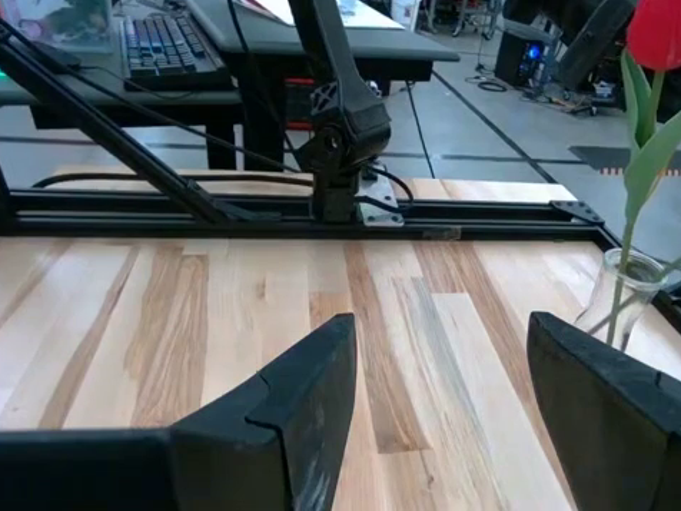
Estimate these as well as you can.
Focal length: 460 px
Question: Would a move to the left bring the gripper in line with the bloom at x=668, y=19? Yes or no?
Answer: No

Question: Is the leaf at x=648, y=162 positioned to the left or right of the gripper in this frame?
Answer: Right

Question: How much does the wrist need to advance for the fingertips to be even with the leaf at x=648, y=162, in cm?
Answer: ~16.6 cm

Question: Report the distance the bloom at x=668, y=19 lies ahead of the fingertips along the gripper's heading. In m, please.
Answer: ~0.155 m

